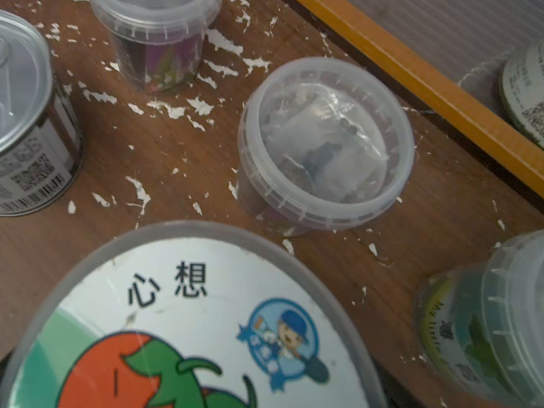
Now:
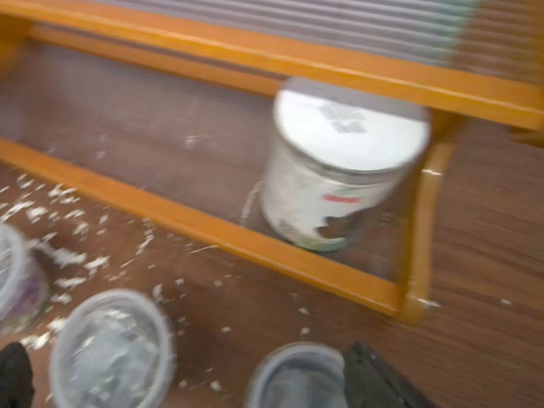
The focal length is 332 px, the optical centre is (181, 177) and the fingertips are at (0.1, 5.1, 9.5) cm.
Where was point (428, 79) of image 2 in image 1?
out of view
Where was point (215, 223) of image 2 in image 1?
[434, 74]
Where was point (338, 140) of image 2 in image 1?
out of view
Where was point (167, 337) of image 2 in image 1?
[411, 151]
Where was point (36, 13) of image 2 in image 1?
out of view
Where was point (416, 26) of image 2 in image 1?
out of view
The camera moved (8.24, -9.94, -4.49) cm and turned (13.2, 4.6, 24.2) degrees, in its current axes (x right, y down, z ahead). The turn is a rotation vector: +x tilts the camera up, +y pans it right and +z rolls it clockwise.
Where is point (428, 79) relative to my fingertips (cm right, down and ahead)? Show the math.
Same point in image 1: out of view, so can't triangulate
Estimated depth ≈ 15.1 cm
Right of the camera ≈ 11.2 cm
Down from the camera ≈ -4.1 cm
Offset = (right, down, depth) − fingertips = (11.2, -4.1, 15.1) − (0.1, 5.1, 9.5) = (11.1, -9.2, 5.6) cm
Between the fingers? no
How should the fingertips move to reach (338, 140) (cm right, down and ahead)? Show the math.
Same point in image 1: out of view, so can't triangulate
Estimated depth ≈ 18.4 cm
Right of the camera ≈ 8.7 cm
Down from the camera ≈ -1.9 cm
Offset = (right, down, depth) − fingertips = (8.7, -1.9, 18.4) − (0.1, 5.1, 9.5) = (8.6, -7.0, 8.9) cm
Between the fingers? no
